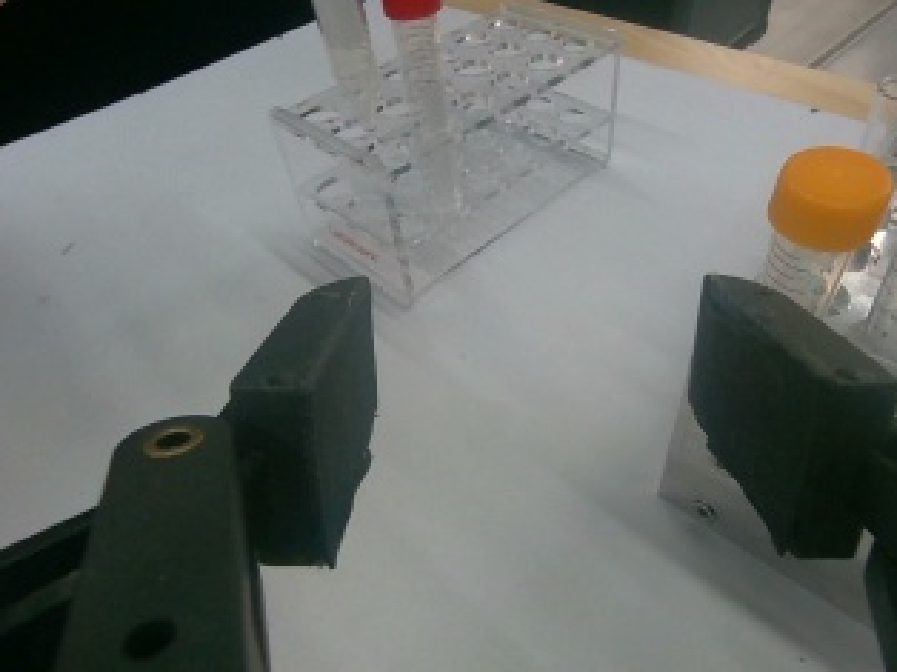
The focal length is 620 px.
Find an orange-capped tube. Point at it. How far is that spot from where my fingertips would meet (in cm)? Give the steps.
Where the fingertips would meet: pixel (539, 376), depth ≈ 11.2 cm
Orange-capped tube: pixel (832, 184), depth ≈ 11.9 cm
Forward = object depth - fingertip depth = 11.9 - 11.2 = 0.7 cm
Right of the fingertips ≈ 5.7 cm
Down from the fingertips ≈ -3.6 cm
Total distance = √(forward² + right² + down²) = √(0.7² + 5.7² + (-3.6)²) = 6.8 cm
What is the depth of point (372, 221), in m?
0.260
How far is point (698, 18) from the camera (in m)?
1.556
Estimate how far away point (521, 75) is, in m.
0.288
